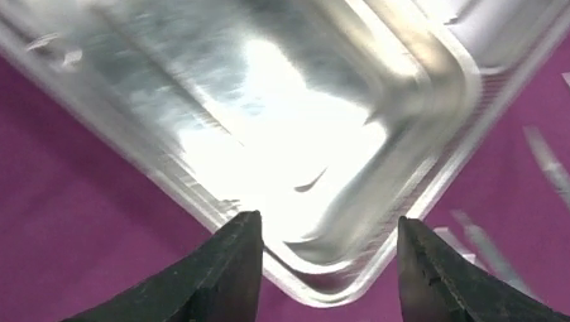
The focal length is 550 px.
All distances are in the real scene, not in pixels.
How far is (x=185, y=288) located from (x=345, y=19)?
0.28 metres

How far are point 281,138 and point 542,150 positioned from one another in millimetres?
205

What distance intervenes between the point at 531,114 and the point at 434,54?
0.12m

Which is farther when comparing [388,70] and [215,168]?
[388,70]

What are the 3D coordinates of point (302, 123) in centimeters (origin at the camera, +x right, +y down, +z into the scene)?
(1.2, -2.3, 33.6)

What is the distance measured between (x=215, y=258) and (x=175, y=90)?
0.22 meters

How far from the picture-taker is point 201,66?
1.043 ft

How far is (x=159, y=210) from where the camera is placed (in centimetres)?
31.8

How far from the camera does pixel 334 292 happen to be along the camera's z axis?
0.28 metres

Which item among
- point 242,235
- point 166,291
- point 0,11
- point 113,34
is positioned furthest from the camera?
point 113,34

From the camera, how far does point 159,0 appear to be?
1.021ft

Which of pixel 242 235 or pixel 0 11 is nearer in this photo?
pixel 242 235

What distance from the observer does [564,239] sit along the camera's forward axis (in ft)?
1.32

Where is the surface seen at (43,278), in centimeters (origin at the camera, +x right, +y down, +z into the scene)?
(-12.7, 6.2, 30.2)

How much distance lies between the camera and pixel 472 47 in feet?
1.22

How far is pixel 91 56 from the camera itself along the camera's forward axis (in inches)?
11.86

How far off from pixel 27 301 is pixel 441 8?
0.31 m

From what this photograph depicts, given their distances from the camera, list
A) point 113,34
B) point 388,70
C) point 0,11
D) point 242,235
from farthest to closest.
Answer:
point 388,70, point 113,34, point 0,11, point 242,235

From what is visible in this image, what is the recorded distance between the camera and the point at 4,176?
0.30 metres

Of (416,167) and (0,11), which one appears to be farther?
(416,167)

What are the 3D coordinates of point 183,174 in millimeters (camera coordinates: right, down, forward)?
(-46, 6, 260)

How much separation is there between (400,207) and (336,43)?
113mm

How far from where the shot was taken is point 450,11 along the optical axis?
36.8 cm
